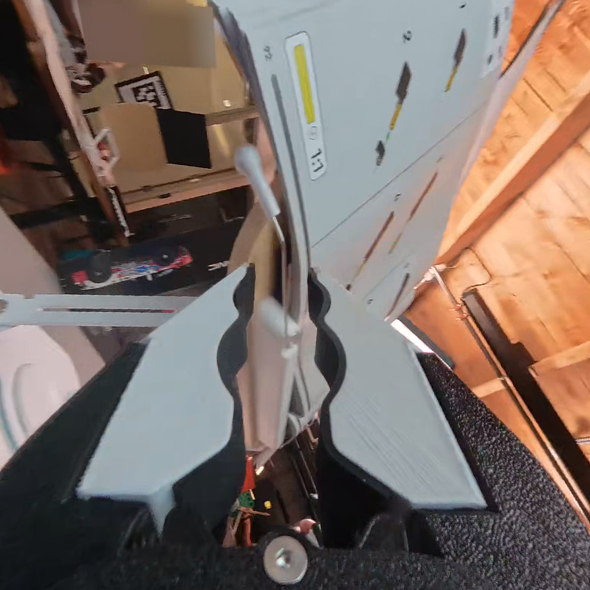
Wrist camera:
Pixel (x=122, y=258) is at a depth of 45.8 centimetres.
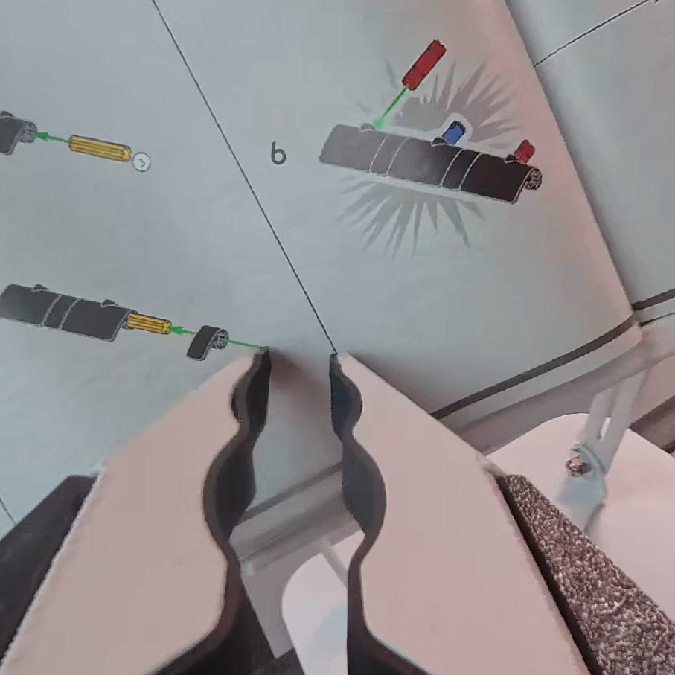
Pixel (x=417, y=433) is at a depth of 10.5 centimetres.
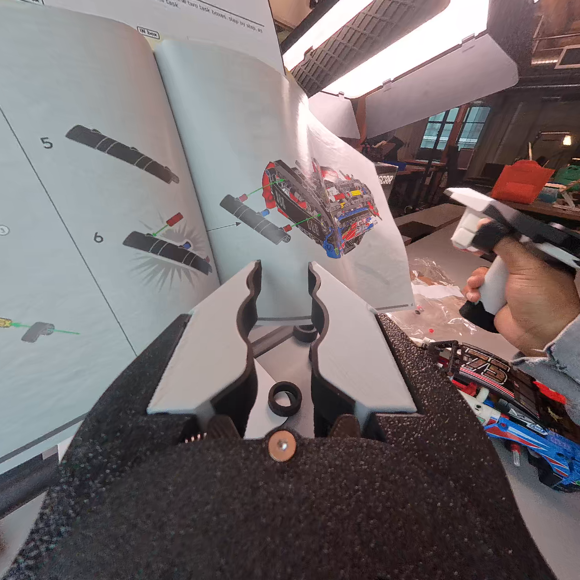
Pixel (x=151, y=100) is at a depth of 14.9 centimetres.
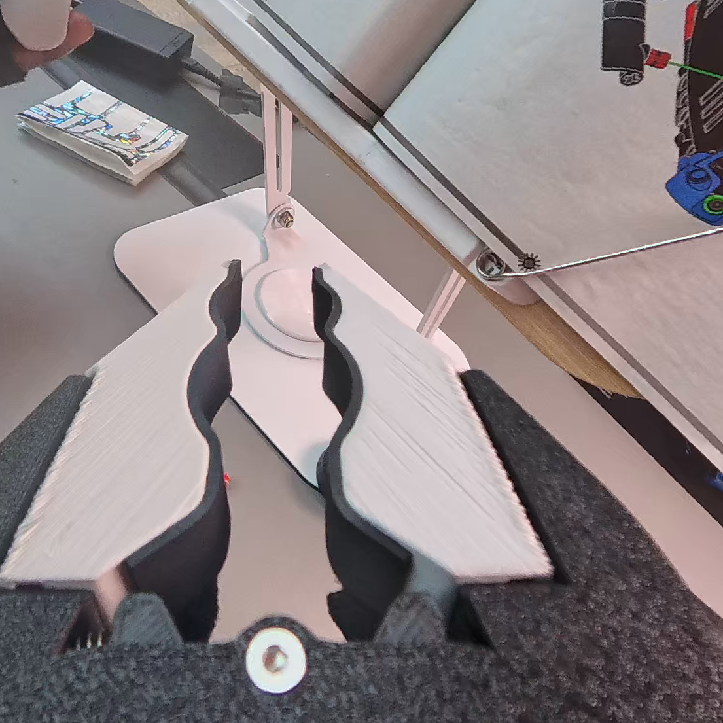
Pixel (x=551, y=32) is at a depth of 16.3 centimetres.
